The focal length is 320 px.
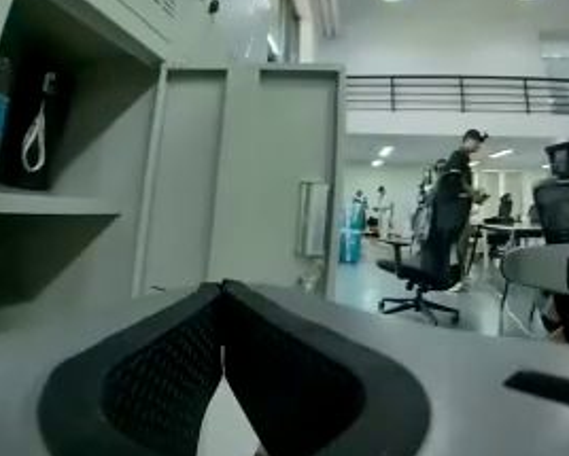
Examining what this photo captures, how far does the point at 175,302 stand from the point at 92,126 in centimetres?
45.9

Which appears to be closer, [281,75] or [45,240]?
[281,75]

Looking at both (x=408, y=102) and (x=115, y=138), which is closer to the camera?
(x=115, y=138)

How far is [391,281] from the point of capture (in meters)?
3.651

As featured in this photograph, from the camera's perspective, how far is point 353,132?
576.4 centimetres

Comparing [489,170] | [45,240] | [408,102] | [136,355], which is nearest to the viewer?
[136,355]

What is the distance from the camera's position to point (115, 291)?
45.2 centimetres

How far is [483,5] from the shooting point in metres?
4.563

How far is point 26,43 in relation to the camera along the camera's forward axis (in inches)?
11.24

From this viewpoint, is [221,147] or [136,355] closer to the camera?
[136,355]

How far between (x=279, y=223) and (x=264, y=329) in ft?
1.032

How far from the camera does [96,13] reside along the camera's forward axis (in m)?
0.245

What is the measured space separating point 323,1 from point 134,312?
6311 mm

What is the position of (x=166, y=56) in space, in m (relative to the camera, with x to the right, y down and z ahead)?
(-0.161, -0.238, 0.383)

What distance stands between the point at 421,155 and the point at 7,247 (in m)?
6.133

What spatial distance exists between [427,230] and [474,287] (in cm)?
173.4

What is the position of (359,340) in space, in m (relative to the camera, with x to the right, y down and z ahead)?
(0.019, 0.029, 0.085)

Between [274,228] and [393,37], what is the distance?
6470mm

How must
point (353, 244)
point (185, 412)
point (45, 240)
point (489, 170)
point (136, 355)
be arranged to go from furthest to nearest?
point (489, 170) > point (353, 244) > point (45, 240) > point (185, 412) > point (136, 355)

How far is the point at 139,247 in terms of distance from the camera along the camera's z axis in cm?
41.2

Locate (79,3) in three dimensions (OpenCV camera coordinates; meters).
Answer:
(-0.201, -0.218, 0.222)

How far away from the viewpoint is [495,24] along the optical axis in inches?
194.74

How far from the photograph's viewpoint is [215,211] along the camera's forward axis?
1.330ft
